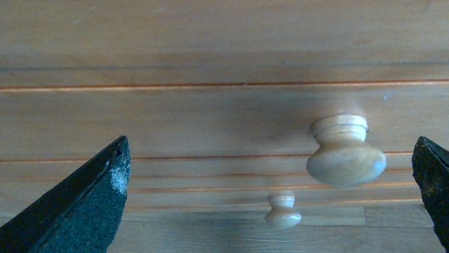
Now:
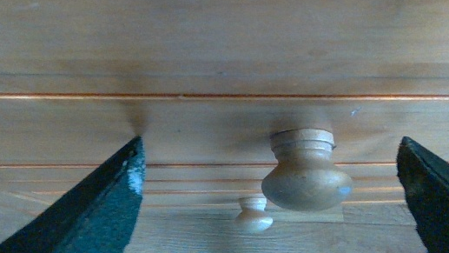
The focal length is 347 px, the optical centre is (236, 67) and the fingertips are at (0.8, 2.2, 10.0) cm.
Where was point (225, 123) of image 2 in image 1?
[275, 110]
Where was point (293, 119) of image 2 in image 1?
[333, 105]
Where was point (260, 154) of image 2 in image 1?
[299, 143]
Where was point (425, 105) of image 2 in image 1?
[446, 89]
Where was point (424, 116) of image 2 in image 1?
[445, 100]
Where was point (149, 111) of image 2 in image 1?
[215, 100]
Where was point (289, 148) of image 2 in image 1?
[329, 132]
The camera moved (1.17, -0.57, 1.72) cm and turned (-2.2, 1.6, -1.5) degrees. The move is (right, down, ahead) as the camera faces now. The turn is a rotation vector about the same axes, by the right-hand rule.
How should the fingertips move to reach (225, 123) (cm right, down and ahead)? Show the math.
In image 1: (275, 110)
Lens distortion: small
With the camera's turn undone = (275, 110) rotated by (2.2, -1.6, 1.5) degrees = (264, 97)
Disparity in x = 264 − 225 = 39 px
Pixels from centre = 264 − 236 = 28 px
Depth = (focal length × move right − pixels from centre × move ahead) ÷ disparity = (347 × 1.17 − 28 × 1.72) ÷ 39 = (405.99 − 48.16) ÷ 39 = 357.83 ÷ 39 = 9.2 cm
Right of the camera = (x − centre x) × depth ÷ focal length = (225 − 236) × 9.2 ÷ 347 = -0.3 cm
Down from the camera = (y − centre y) × depth ÷ focal length = (123 − 67) × 9.2 ÷ 347 = 1.5 cm
Offset = (right, down, depth) − fingertips = (-0.3, 1.5, 9.2) − (0.8, 2.2, 10.0) = (-1.1, -0.7, -0.8) cm
Is that point where the fingertips would close? maybe
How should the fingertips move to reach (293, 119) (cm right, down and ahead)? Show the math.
In image 1: (333, 105)
Lens distortion: small
With the camera's turn undone = (333, 105) rotated by (2.2, -1.6, 1.5) degrees = (321, 94)
Disparity in x = 321 − 293 = 28 px
Pixels from centre = 321 − 236 = 85 px
Depth = (focal length × move right − pixels from centre × move ahead) ÷ disparity = (347 × 1.17 − 85 × 1.72) ÷ 28 = (405.99 − 146.2) ÷ 28 = 259.79 ÷ 28 = 9.3 cm
Right of the camera = (x − centre x) × depth ÷ focal length = (293 − 236) × 9.3 ÷ 347 = 1.5 cm
Down from the camera = (y − centre y) × depth ÷ focal length = (119 − 67) × 9.3 ÷ 347 = 1.4 cm
Offset = (right, down, depth) − fingertips = (1.5, 1.4, 9.3) − (0.8, 2.2, 10.0) = (0.7, -0.8, -0.7) cm
Is that point where the fingertips would close? maybe
